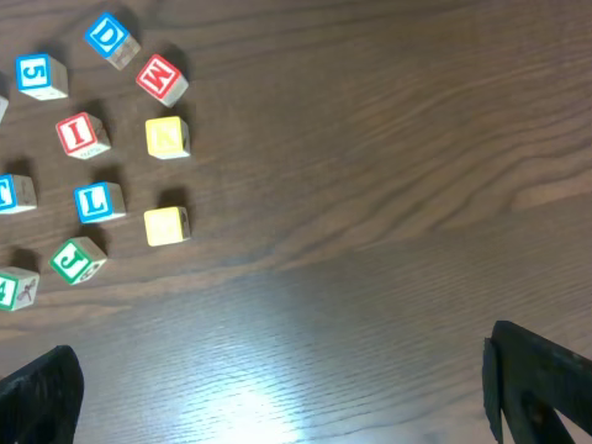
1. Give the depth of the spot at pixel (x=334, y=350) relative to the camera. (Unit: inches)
14.8 inches.
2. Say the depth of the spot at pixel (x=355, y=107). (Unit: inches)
14.7 inches.
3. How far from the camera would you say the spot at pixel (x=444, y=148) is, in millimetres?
376 millimetres.
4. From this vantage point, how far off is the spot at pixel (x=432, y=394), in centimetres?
38.0 centimetres.
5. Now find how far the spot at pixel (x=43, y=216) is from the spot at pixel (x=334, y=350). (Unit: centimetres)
30.5 centimetres.
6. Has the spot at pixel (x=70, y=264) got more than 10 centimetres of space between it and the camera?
Yep.
